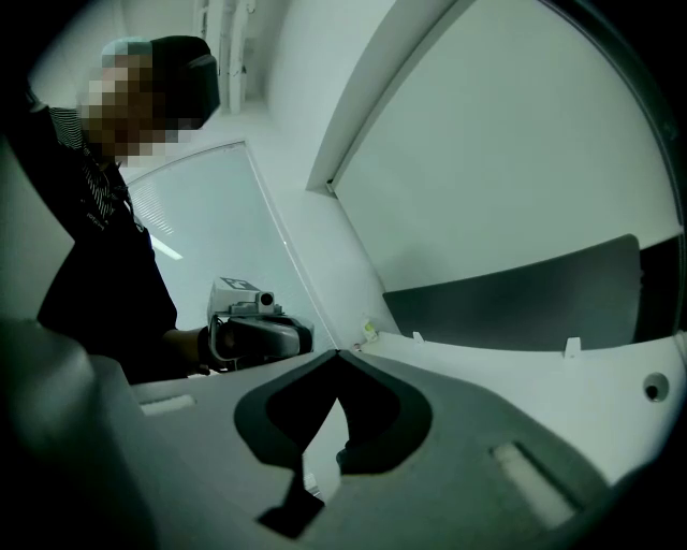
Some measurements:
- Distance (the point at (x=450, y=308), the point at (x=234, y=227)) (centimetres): 109.3
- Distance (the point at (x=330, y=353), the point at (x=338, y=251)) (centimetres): 78.8
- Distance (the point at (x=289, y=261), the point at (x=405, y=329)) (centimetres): 66.6
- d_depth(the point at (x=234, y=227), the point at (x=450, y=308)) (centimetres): 38.6
